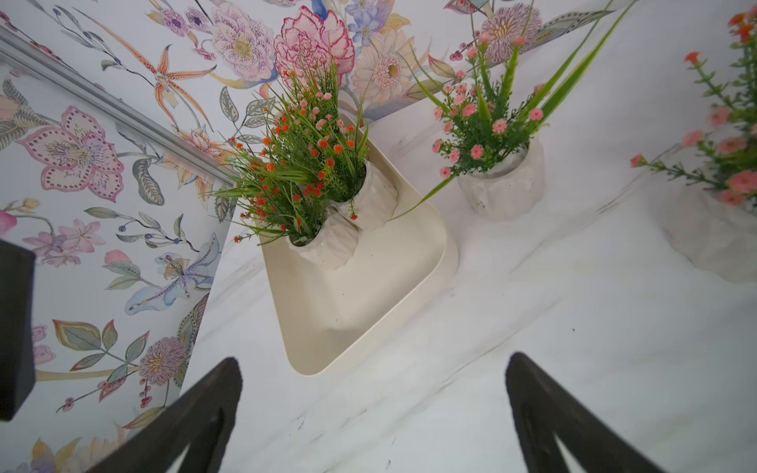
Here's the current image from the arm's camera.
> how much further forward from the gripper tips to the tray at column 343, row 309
Approximately 25.1 centimeters.
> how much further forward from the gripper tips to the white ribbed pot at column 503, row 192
Approximately 21.0 centimeters.
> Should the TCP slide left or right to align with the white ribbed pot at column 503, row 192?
Hmm, right.
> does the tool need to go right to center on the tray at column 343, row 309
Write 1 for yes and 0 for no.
0
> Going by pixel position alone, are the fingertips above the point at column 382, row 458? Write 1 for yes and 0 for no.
1.
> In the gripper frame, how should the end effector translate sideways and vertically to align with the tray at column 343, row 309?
Go 4.4 centimeters to the left and 20.2 centimeters down.
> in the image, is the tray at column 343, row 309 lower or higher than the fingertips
In the image, the tray at column 343, row 309 appears higher than the fingertips.
